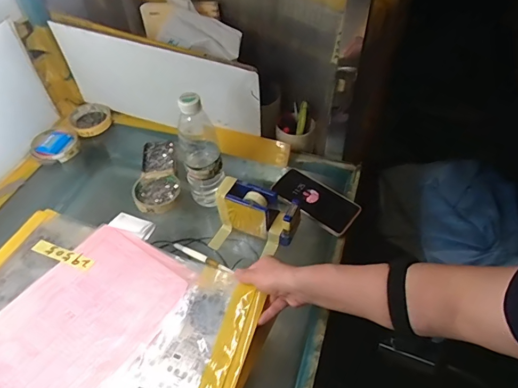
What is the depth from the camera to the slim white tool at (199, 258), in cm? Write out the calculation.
Opposite edges: (173, 245), (233, 272)
Real size parallel to the image plane ~ 10.6 cm
Size in the image = sqrt((233 - 173)**2 + (272 - 245)**2) = 66 px
Focal length ~ 400 px
Depth = focal length * real size / size in the image = 400 * 10.6 / 66 = 64.2 cm
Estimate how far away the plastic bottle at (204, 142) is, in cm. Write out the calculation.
Opposite edges: (183, 93), (212, 207)
Real size parallel to the image plane ~ 19.9 cm
Size in the image = sqrt((212 - 183)**2 + (207 - 93)**2) = 118 px
Depth = focal length * real size / size in the image = 400 * 19.9 / 118 = 67.5 cm
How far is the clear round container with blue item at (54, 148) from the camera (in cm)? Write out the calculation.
Opposite edges: (30, 146), (79, 146)
Real size parallel to the image plane ~ 9.9 cm
Size in the image = 79 - 30 = 49 px
Depth = focal length * real size / size in the image = 400 * 9.9 / 49 = 80.8 cm
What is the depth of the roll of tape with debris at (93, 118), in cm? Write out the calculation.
Opposite edges: (69, 120), (112, 120)
Real size parallel to the image plane ~ 9.6 cm
Size in the image = 112 - 69 = 43 px
Depth = focal length * real size / size in the image = 400 * 9.6 / 43 = 89.3 cm
